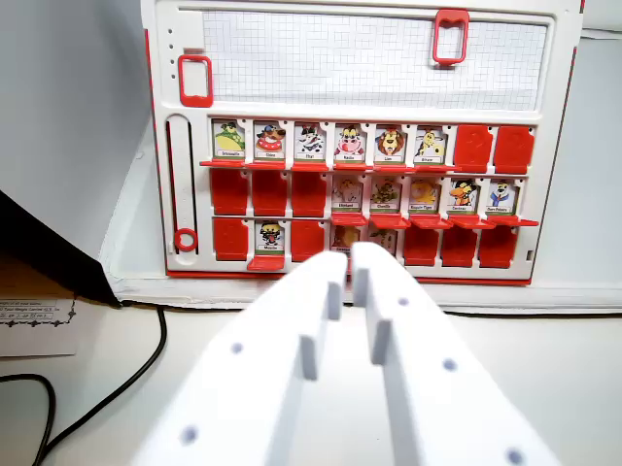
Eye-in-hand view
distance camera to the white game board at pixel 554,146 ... 26.5cm.
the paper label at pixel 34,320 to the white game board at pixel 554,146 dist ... 44.6cm.
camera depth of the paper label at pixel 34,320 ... 28.1cm.
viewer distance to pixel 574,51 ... 24.8cm.
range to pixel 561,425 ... 24.7cm.
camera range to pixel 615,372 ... 27.2cm.
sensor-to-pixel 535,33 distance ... 24.6cm.
